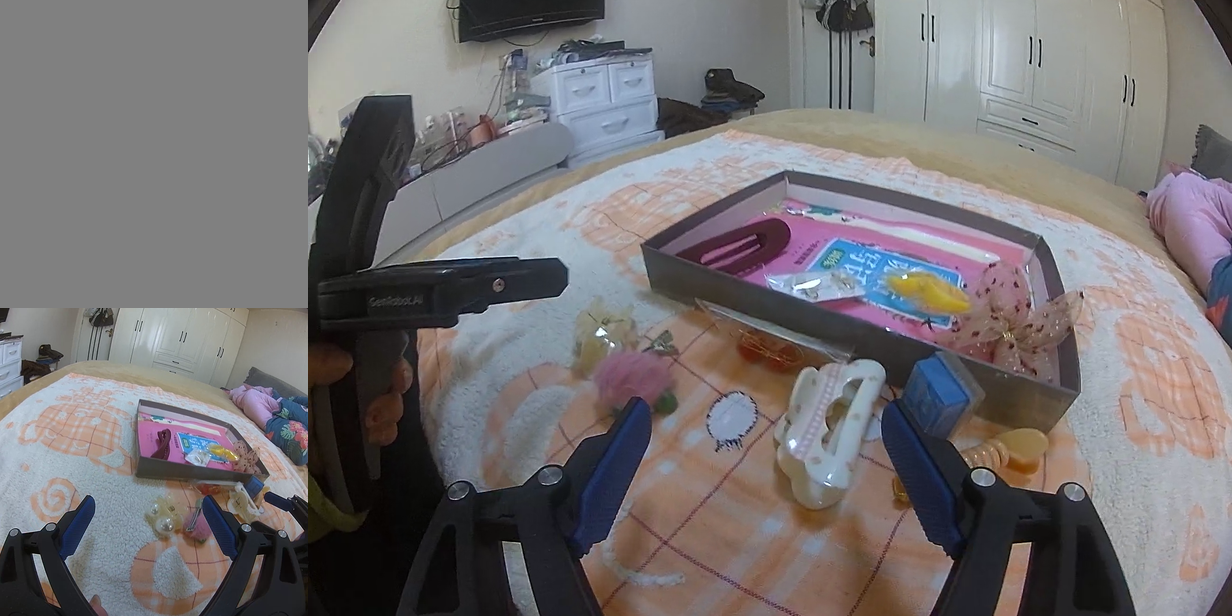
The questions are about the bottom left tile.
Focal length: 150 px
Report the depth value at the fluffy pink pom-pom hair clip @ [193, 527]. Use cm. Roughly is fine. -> 15 centimeters
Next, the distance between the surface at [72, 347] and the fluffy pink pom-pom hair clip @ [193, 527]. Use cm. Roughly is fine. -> 361 centimeters
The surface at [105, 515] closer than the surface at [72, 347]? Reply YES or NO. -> YES
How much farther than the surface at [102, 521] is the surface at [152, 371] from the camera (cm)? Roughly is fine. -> 98 centimeters
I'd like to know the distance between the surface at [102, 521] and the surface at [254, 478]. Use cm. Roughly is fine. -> 26 centimeters
